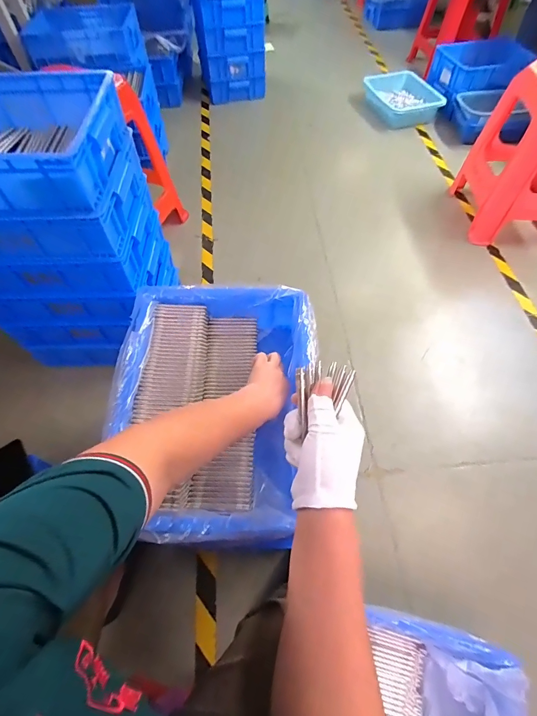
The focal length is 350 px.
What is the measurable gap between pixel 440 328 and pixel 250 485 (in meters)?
0.84

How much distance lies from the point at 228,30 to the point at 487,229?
145.8 cm

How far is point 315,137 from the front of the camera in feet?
6.71

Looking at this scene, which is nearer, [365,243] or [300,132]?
[365,243]

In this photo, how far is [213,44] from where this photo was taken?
165.0 cm

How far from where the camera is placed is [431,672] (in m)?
0.68

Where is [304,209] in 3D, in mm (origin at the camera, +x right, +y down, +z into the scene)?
(213, -883, 2114)

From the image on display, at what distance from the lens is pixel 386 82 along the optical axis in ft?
5.91

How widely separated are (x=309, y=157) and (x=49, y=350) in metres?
1.79

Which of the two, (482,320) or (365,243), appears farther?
(365,243)

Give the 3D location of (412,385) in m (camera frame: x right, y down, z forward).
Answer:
(0.417, 0.078, 1.026)

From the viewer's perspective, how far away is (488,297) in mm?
1200

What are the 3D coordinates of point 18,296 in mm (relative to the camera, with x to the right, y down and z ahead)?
(-578, -143, 820)

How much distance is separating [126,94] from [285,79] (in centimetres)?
128.6

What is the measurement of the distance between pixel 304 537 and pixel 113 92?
0.85 m

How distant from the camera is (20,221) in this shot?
2.154ft

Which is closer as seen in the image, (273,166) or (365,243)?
(365,243)

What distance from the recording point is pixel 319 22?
200.2cm

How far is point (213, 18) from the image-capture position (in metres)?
1.57

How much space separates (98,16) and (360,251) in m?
1.57

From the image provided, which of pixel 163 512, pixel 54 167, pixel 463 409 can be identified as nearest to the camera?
pixel 163 512

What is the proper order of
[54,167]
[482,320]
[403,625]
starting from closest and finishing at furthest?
[54,167], [403,625], [482,320]

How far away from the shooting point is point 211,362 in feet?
2.20
